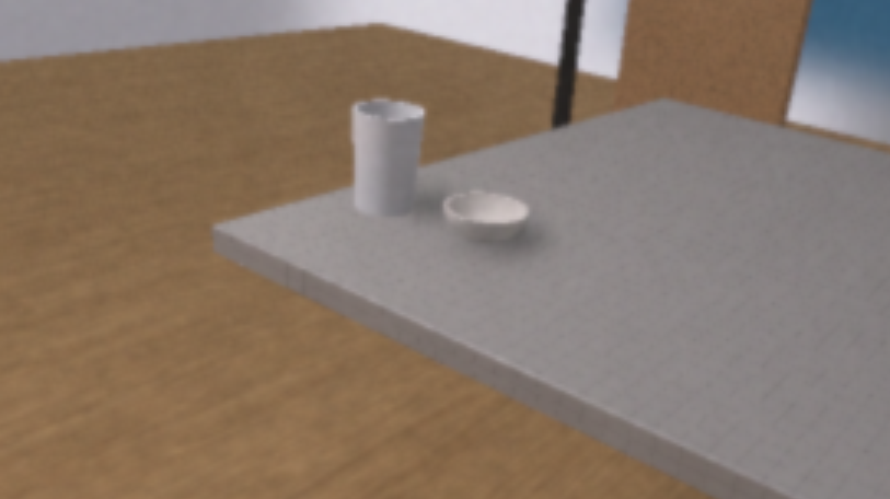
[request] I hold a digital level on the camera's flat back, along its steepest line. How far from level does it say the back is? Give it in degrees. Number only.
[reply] 67
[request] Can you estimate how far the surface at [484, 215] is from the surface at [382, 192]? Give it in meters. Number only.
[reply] 0.11
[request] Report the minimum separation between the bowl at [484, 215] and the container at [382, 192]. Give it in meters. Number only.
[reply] 0.05
